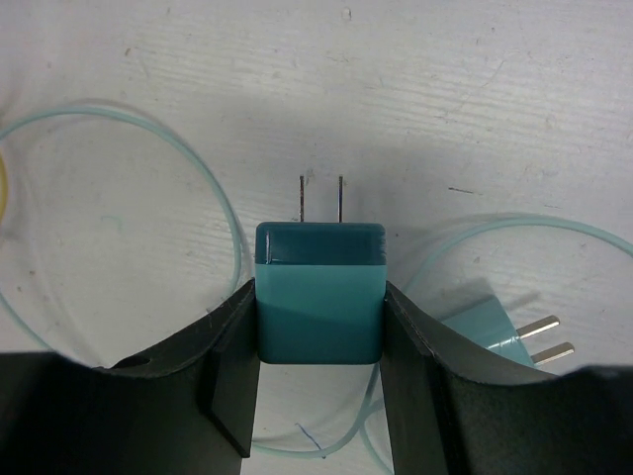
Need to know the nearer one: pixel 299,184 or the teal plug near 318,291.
The teal plug near 318,291.

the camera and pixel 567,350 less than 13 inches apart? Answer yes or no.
Yes.

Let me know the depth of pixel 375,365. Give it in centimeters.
18.1 centimeters.

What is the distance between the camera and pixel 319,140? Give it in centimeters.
16.4 centimeters.

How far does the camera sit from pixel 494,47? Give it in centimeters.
14.3 centimeters.

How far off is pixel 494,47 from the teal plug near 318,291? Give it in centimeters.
11.0 centimeters.

